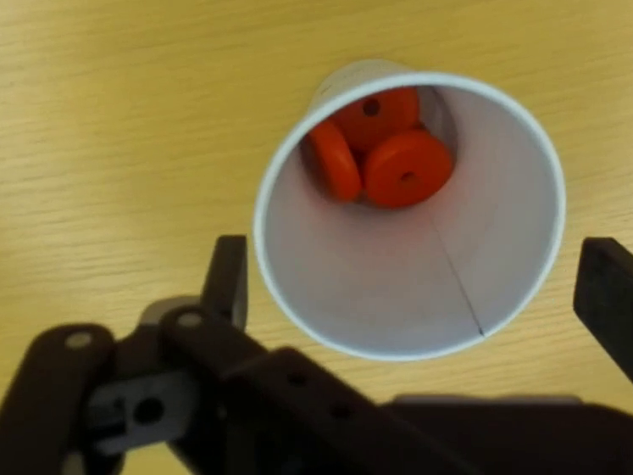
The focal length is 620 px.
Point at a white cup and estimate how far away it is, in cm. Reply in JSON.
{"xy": [398, 282], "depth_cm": 22.3}
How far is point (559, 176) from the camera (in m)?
0.172
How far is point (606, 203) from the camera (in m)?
0.291
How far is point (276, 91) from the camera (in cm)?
27.5
